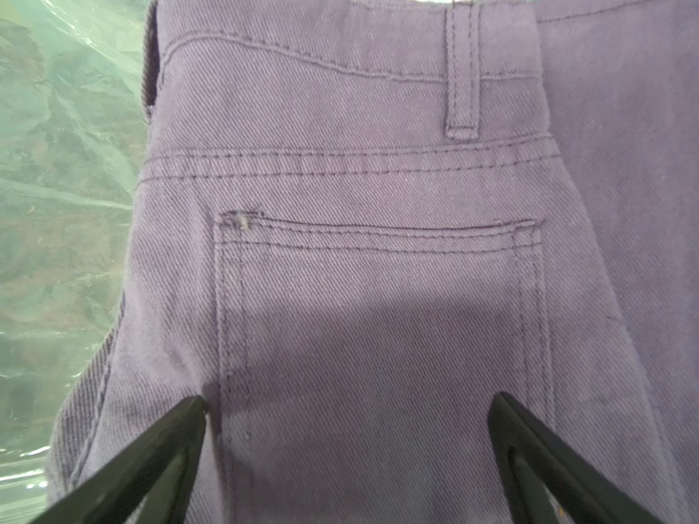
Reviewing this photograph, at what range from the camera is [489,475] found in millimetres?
111

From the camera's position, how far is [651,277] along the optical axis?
0.378 ft

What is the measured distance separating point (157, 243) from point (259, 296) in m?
0.041

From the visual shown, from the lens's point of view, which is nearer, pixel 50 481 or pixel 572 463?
pixel 572 463

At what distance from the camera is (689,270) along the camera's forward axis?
11.4cm

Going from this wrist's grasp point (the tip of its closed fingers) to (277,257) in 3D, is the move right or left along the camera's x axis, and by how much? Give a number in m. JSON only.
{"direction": "left", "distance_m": 0.027}

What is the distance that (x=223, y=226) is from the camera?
0.348 ft

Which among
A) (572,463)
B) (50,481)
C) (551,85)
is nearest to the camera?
(572,463)

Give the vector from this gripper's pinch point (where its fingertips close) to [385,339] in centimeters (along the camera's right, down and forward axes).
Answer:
(1.4, -2.1, 1.6)

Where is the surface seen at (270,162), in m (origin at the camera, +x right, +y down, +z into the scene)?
(-0.030, -0.035, 0.110)

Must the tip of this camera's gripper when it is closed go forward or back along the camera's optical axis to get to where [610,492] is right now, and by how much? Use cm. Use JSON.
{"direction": "back", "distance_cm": 3.6}

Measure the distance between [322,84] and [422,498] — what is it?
0.484 feet

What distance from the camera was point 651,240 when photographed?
11.7 centimetres

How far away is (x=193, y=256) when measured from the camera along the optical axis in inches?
4.20

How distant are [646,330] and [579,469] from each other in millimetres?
81

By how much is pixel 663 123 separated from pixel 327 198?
0.463ft

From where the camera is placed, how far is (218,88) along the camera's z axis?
0.106 meters

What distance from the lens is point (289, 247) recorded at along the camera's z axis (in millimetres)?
111

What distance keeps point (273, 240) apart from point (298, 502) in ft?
0.274

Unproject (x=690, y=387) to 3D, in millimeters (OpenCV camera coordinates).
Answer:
(124, 42, 109)

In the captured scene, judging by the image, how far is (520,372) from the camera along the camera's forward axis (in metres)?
0.115

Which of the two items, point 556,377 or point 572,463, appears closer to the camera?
point 572,463

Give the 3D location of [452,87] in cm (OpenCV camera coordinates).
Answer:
(4.2, -6.6, 11.8)

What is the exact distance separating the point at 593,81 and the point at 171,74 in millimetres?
173

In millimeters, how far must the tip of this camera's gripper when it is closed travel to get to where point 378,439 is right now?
18

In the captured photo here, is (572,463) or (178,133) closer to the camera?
(572,463)

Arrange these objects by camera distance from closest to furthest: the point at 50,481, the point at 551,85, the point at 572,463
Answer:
the point at 572,463 → the point at 50,481 → the point at 551,85
